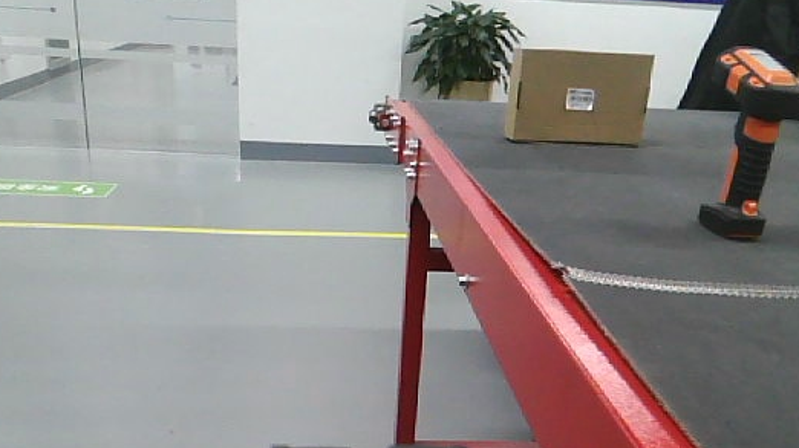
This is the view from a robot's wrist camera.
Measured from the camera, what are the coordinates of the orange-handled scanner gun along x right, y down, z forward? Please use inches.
(16.4, -9.2, 31.9)
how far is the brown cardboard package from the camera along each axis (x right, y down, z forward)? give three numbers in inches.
(11.4, -11.4, 43.4)
